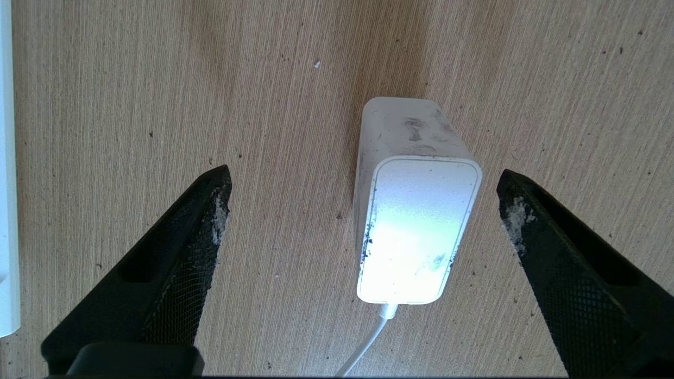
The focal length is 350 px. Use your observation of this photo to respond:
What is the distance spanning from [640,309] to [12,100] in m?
0.210

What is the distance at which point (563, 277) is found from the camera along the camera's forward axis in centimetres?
8.5

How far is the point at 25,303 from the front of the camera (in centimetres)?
16.3

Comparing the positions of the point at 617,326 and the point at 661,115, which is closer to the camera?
the point at 617,326

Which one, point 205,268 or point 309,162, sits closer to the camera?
point 205,268

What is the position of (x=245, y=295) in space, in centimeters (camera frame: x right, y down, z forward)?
(-4.4, 5.0, 16.7)

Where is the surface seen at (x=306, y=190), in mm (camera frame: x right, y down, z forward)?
(-14, 1, 155)

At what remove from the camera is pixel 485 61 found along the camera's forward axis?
144 millimetres

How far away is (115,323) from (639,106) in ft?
0.655

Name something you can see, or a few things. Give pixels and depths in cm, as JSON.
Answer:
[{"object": "adapter", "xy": [416, 222], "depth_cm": 9.9}]

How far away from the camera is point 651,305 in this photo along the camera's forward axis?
6.9 cm

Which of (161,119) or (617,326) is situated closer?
(617,326)

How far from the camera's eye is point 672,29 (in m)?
0.143

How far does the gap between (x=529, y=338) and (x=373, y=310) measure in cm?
8.3

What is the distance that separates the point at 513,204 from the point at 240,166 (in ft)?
0.346

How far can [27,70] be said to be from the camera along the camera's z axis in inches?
5.44

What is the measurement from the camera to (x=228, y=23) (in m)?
0.137

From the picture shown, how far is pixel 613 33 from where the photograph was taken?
0.469 feet
